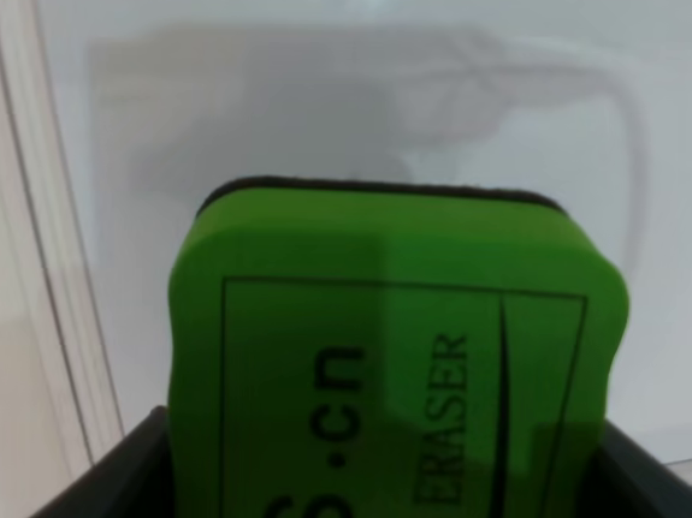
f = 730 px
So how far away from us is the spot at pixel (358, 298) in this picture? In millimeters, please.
83 mm
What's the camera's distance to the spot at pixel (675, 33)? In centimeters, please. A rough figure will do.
19 cm
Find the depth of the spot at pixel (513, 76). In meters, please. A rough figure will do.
0.19 m
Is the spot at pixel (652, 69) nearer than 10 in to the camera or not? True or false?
true
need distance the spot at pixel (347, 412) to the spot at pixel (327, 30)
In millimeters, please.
123 mm
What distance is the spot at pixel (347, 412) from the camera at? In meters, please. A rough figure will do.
0.09 m
